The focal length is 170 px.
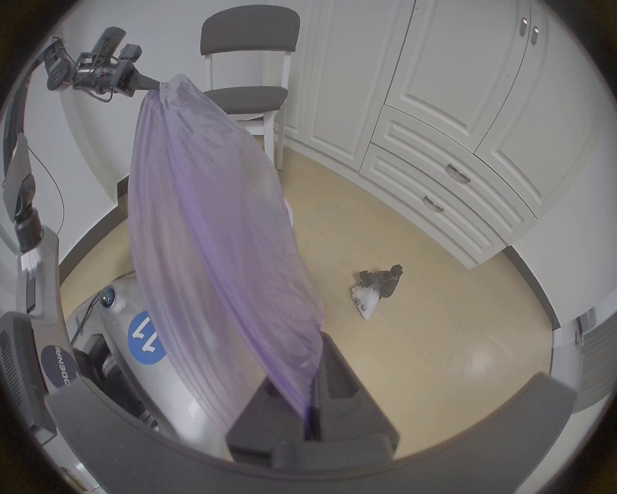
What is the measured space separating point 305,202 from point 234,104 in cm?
50.5

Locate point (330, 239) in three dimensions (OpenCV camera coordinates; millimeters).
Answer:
(86, -32, 665)

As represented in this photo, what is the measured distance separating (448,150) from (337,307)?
71.5cm

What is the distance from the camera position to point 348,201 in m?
0.81

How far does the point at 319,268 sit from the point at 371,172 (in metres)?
0.56

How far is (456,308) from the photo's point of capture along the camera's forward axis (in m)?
0.56

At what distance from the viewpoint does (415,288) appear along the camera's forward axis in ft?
1.93

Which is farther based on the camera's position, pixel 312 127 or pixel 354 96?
pixel 312 127

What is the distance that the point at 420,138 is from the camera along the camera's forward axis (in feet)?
1.67

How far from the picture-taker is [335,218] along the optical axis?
728 mm

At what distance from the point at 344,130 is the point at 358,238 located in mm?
539

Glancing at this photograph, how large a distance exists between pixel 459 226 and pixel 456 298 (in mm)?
327

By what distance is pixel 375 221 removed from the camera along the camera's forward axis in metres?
0.76

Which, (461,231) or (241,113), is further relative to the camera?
(461,231)

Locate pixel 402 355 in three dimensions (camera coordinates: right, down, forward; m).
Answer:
(0.312, 0.360, 0.450)

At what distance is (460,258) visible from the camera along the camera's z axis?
0.68 m

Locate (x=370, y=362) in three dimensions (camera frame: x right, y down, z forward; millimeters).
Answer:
(190, 355, 435)

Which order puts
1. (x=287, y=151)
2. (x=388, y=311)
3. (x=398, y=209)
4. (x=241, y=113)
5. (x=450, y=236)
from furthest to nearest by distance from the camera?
(x=287, y=151), (x=398, y=209), (x=450, y=236), (x=388, y=311), (x=241, y=113)

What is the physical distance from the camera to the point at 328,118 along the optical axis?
0.72 meters

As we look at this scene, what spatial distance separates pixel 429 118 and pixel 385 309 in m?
0.73

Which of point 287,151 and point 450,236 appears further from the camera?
point 287,151

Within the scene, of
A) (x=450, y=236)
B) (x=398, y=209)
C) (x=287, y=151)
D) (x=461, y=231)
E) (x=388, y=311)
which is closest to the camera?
(x=388, y=311)

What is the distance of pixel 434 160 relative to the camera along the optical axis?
1.711 ft
